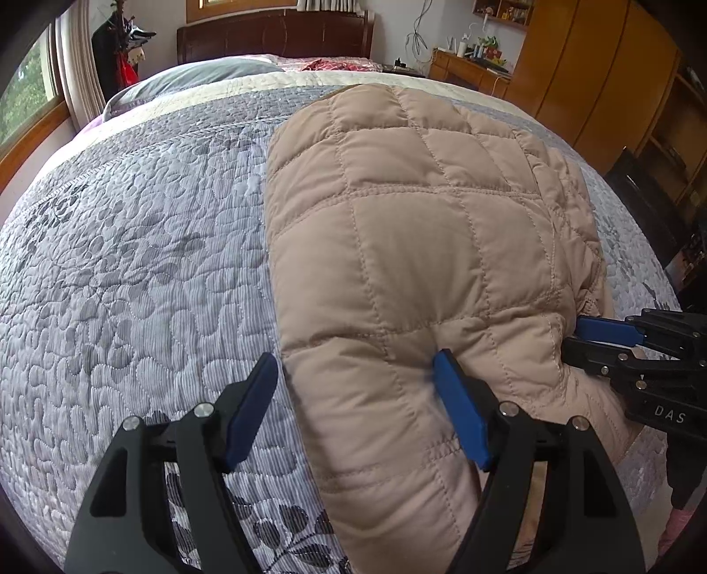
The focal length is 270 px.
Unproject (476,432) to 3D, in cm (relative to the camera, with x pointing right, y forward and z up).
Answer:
(3.6, 6.7, -4.2)

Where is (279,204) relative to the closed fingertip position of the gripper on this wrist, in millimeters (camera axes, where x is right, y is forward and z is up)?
(-43, 15, 84)

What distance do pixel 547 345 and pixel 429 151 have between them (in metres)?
0.116

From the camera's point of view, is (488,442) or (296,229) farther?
(296,229)

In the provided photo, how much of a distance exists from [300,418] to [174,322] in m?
0.107

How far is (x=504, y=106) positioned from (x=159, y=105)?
84.5cm

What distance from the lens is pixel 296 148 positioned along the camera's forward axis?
15.2 centimetres

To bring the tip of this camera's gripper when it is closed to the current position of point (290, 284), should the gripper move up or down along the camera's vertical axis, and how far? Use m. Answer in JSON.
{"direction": "up", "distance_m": 0.038}

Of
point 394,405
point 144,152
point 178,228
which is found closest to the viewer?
point 394,405

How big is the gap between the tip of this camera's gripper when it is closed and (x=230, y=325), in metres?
0.077

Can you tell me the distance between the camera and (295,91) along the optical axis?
14.17 inches

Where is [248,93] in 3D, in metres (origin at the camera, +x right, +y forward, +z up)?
(-0.188, 0.355, 0.347)

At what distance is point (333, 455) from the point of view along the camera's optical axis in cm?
8.8

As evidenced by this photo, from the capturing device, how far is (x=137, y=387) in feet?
0.385

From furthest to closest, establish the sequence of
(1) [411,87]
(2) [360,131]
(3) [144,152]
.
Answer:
(1) [411,87] > (3) [144,152] > (2) [360,131]

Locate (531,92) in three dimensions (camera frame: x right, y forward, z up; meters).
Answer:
(1.189, 1.158, 1.340)

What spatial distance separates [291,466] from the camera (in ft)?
0.375

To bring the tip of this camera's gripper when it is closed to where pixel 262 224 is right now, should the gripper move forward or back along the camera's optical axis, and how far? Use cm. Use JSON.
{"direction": "forward", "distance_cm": 6.5}

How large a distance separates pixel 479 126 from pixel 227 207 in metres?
0.206

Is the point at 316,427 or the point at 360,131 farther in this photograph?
the point at 360,131

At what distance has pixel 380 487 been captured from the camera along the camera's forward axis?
0.261ft

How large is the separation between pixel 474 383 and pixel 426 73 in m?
3.064

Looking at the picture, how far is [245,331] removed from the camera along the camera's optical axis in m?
0.148

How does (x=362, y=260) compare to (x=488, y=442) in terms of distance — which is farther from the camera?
(x=362, y=260)

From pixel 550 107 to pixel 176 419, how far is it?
2.064m

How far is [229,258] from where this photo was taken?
0.570 ft

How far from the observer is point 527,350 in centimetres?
9.9
